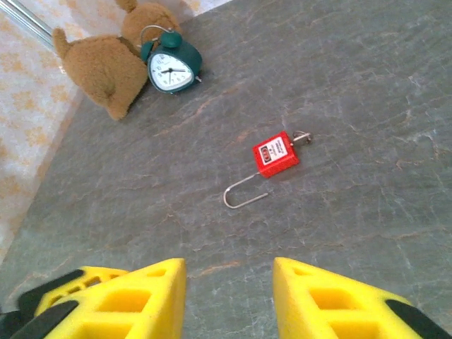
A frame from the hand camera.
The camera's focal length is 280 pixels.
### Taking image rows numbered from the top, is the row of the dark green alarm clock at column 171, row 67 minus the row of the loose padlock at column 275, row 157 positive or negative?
negative

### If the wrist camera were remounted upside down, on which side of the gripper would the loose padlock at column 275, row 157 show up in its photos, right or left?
left

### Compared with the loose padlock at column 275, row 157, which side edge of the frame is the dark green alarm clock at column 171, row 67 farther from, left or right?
right

